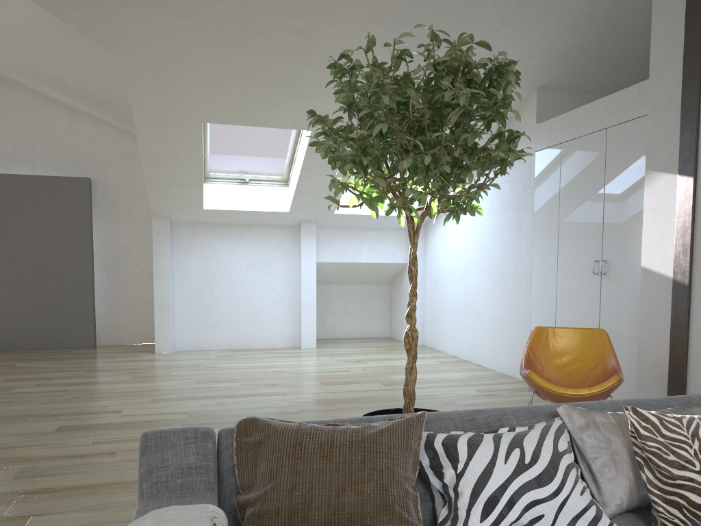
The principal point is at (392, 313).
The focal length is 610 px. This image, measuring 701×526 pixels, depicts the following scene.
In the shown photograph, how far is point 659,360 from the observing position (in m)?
4.07

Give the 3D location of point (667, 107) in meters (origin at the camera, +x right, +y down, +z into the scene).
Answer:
(1.79, -1.35, 3.97)

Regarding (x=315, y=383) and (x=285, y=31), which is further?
(x=315, y=383)

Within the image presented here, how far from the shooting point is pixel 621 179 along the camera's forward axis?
183 inches

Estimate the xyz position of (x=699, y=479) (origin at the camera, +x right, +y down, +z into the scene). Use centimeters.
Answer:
(87, 47, 171)

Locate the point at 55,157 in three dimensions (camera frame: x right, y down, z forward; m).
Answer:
(-4.48, -2.07, 8.06)

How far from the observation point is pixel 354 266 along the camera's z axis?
8676 millimetres

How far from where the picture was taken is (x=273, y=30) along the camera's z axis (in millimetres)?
4749

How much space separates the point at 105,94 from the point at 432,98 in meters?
5.52

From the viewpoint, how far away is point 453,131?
2.34 m

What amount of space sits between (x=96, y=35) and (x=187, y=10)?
0.77 metres

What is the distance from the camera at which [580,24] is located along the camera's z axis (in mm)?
5020

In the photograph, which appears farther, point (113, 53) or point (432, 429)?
point (113, 53)

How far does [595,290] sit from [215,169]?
475cm

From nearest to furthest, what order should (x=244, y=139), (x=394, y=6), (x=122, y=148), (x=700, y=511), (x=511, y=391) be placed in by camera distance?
(x=700, y=511), (x=394, y=6), (x=511, y=391), (x=244, y=139), (x=122, y=148)

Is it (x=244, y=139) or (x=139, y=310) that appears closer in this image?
(x=244, y=139)

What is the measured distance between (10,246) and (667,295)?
767cm

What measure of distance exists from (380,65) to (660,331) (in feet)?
9.33

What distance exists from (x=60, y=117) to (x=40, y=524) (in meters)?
7.03

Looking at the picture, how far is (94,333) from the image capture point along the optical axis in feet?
26.8

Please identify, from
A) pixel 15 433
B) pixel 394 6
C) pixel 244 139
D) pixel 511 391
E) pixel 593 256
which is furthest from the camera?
pixel 244 139

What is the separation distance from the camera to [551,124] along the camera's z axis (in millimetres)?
5560

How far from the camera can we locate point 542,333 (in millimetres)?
4389
